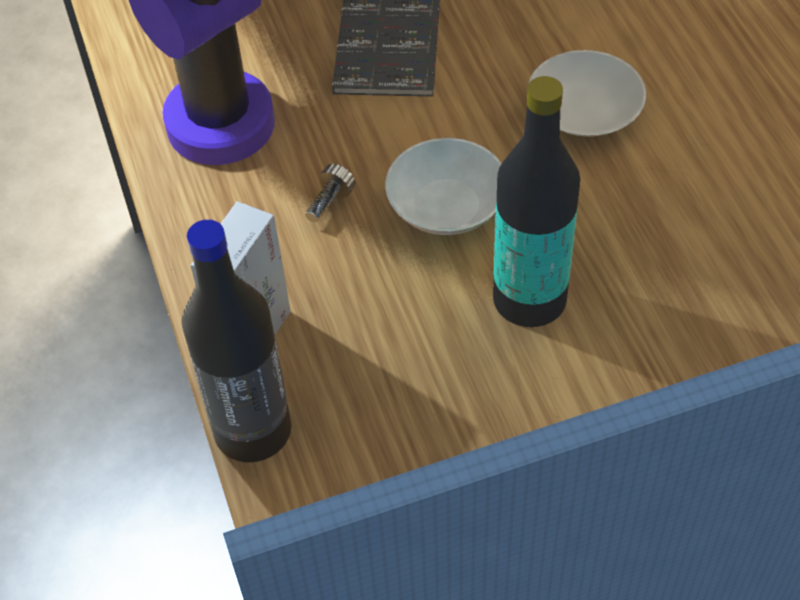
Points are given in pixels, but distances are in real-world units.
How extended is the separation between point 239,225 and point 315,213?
18.8 cm

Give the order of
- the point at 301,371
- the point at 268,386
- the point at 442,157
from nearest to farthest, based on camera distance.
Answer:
the point at 268,386
the point at 301,371
the point at 442,157

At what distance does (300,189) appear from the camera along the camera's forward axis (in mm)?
1489

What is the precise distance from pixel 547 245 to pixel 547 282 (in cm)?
5.9

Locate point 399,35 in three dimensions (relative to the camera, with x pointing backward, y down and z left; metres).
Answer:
(-1.610, -0.314, 0.001)

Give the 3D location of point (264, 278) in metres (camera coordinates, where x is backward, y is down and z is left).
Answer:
(-1.299, -0.021, 0.130)

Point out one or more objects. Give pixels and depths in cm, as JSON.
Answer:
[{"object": "bottle", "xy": [234, 353], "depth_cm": 114.2}]

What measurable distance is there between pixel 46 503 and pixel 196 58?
2.800 feet

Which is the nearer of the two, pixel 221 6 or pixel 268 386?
pixel 268 386

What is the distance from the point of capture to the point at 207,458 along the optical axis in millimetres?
2024

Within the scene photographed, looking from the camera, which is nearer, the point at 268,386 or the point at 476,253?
the point at 268,386

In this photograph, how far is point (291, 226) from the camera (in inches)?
57.45

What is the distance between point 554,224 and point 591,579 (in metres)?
0.38

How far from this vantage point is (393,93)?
1.57 metres

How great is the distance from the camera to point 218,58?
1421 millimetres

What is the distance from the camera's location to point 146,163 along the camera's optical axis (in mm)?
1519

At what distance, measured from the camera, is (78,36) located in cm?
192.1

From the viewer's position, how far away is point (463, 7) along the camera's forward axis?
1650 mm
